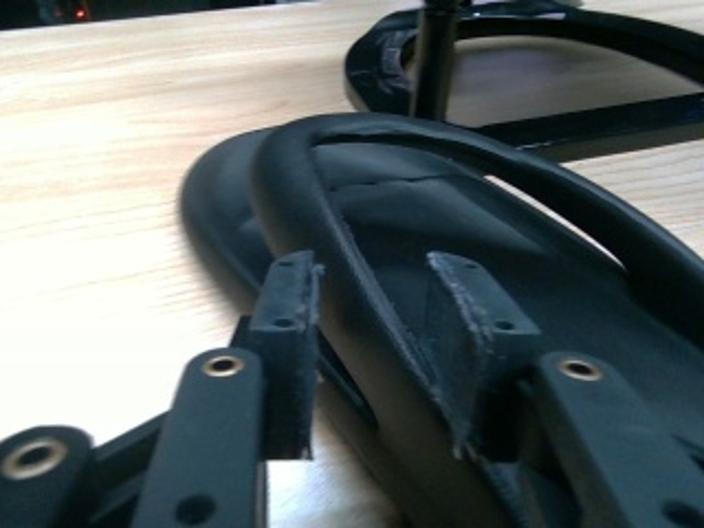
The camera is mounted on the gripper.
In this image, which is closer: the surface at (62, 238) or the surface at (148, 168)?
a) the surface at (62, 238)
b) the surface at (148, 168)
a
In this image, which is closer: the surface at (119, 102) or the surface at (313, 471)?
a) the surface at (313, 471)
b) the surface at (119, 102)
a
In this image, which is closer: the surface at (104, 432) or the surface at (663, 183)?
a) the surface at (104, 432)
b) the surface at (663, 183)
a
Say the depth of the surface at (16, 445).
a) 1.7cm
b) 5.6cm
c) 10.1cm
d) 3.1cm
b
Estimate the true distance between the surface at (313, 471) and the surface at (663, 183).
a) 21.7cm
b) 12.5cm
c) 7.2cm
d) 37.8cm
a
The surface at (148, 168) to the surface at (16, 445), how far?
a) 44.2cm
b) 21.9cm
b
